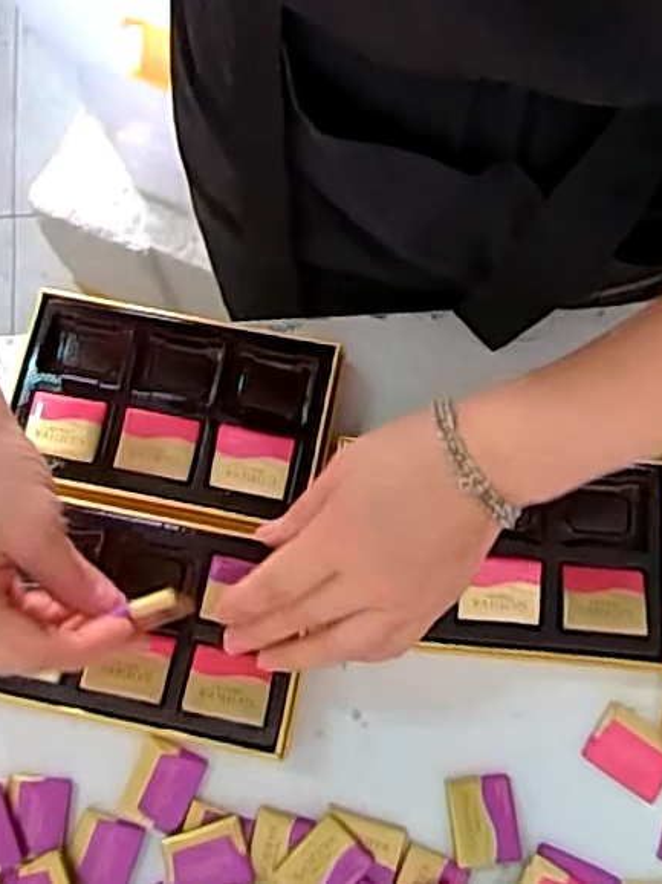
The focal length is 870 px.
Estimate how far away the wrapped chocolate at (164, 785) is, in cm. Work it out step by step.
Endpoints: (181, 744), (146, 825)
Real size ~ 4.4 cm
Size in pixels = sqrt((181 - 146)**2 + (825 - 744)**2) = 88 px
Depth = focal length * real size / size in pixels = 870 * 4.4 / 88 = 43.5 cm
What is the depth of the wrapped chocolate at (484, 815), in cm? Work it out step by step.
Endpoints: (477, 774), (490, 867)
Real size ~ 4.6 cm
Size in pixels = sqrt((490 - 477)**2 + (867 - 774)**2) = 94 px
Depth = focal length * real size / size in pixels = 870 * 4.6 / 94 = 42.6 cm
